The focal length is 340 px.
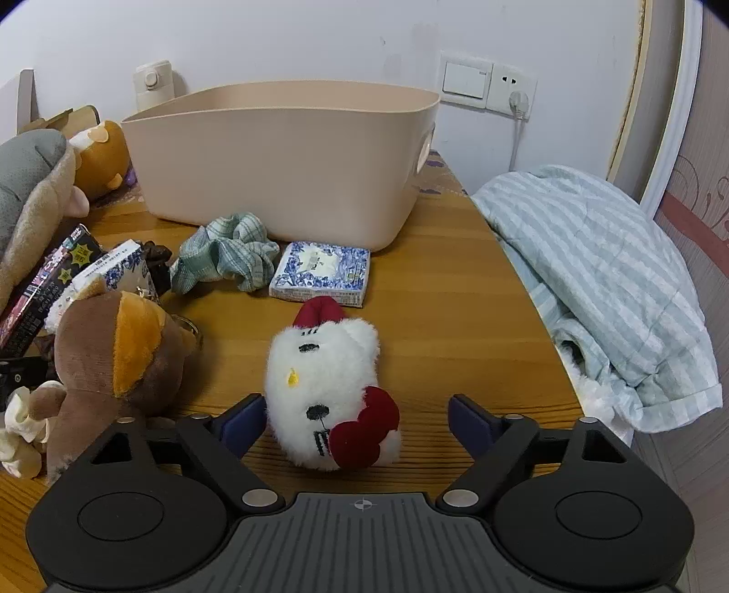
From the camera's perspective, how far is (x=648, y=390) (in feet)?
0.806

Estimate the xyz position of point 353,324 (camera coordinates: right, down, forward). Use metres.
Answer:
(-0.005, 0.002, 0.162)

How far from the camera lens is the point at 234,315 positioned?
0.730 ft

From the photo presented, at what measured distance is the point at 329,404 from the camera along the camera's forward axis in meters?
0.127

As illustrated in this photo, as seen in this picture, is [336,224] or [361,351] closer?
[361,351]

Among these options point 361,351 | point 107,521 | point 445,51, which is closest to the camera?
point 107,521

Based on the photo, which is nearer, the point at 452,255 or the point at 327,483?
the point at 327,483

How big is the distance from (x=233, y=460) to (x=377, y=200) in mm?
202

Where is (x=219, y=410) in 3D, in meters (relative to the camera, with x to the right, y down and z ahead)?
(-0.079, 0.049, 0.171)

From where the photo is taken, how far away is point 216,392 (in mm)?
179

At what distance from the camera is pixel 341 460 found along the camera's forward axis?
12.1 centimetres

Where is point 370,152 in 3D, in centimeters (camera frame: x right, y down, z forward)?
(0.5, -10.8, 20.0)

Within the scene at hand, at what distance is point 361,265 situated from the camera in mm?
237

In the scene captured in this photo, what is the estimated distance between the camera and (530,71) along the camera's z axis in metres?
0.411

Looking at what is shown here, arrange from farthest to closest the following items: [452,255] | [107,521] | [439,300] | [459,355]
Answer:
[452,255] > [439,300] > [459,355] > [107,521]

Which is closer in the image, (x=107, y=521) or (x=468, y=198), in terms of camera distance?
(x=107, y=521)

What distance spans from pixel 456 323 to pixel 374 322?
0.057m

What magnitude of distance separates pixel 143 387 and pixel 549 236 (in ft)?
1.262

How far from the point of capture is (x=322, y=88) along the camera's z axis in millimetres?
343

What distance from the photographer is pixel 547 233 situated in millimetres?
331

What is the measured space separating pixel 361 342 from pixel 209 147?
0.196m

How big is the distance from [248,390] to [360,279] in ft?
0.332

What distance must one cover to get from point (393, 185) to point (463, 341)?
0.118 metres
